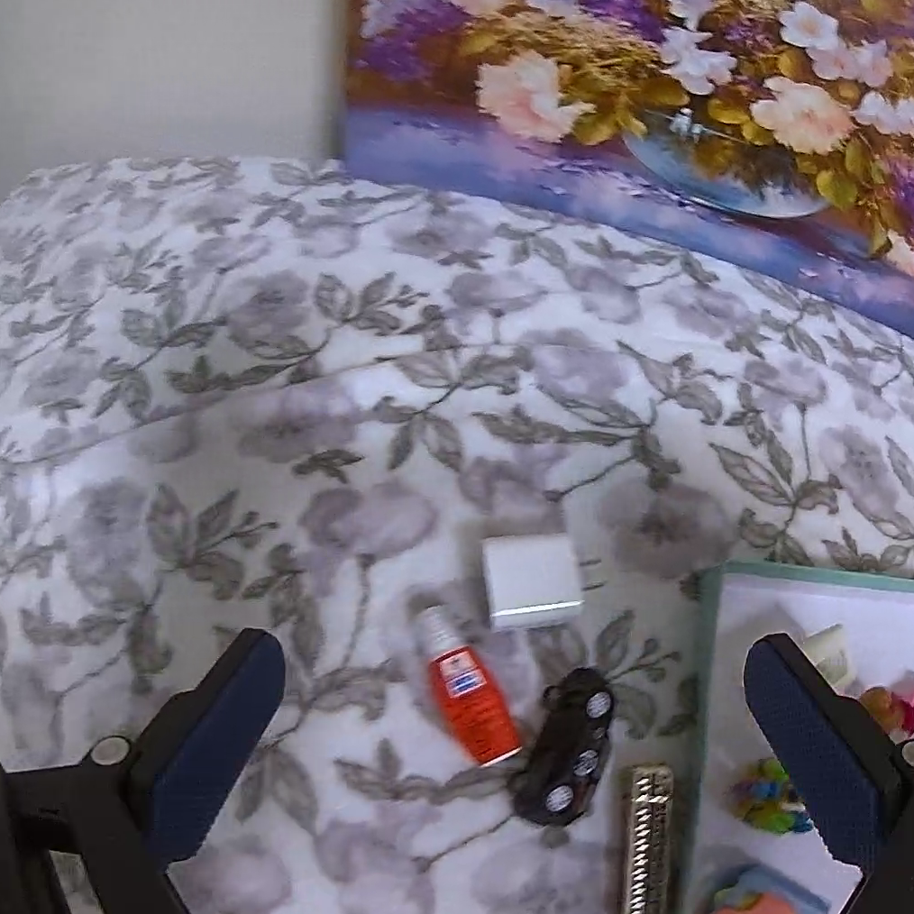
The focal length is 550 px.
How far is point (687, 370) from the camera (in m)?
0.341
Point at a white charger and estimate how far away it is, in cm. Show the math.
Position in the image: (533, 574)
Edges: (486, 585), (581, 573)
Size in pixels = √((581 − 486)² + (585 − 573)²) = 96 px
Real size ≈ 4.4 cm
Distance from the camera = focal length × real size ÷ size in pixels = 550 × 4.4 ÷ 96 = 25.2 cm
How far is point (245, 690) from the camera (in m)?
0.087
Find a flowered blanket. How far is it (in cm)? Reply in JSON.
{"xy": [182, 403], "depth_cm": 29.8}
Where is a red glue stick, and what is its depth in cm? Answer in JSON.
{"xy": [467, 696], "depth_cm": 22.3}
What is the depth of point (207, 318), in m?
0.331
